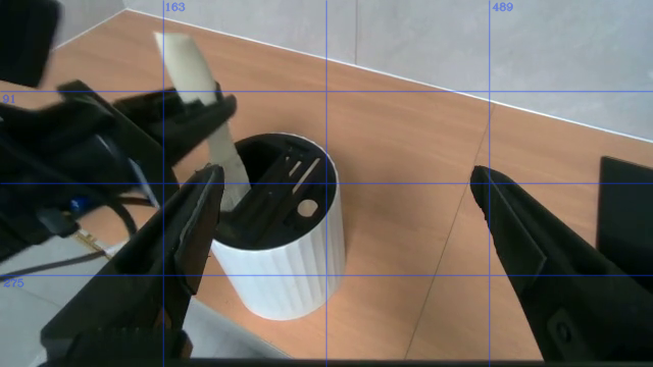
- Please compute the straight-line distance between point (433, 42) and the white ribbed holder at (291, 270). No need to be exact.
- 518 mm
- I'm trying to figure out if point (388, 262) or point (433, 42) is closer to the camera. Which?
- point (388, 262)
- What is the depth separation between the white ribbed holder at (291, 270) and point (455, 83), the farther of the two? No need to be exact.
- 337 mm
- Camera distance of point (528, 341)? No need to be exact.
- 389 mm
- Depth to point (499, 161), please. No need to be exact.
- 555 mm
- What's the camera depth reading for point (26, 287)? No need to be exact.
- 1014 mm
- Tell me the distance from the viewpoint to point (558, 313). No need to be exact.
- 80 mm
